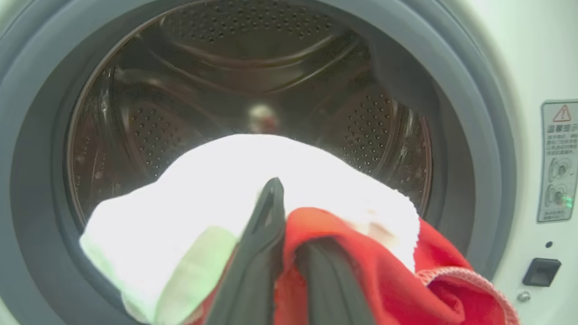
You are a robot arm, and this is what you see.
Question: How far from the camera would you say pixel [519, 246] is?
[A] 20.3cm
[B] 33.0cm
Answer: [A] 20.3cm

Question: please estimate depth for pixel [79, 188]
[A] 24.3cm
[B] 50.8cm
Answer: [A] 24.3cm

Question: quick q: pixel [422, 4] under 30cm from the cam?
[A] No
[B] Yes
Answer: [B] Yes

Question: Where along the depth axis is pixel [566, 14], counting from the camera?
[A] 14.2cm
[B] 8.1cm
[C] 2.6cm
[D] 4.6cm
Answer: [A] 14.2cm

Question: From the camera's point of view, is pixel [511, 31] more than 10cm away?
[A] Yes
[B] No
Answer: [A] Yes

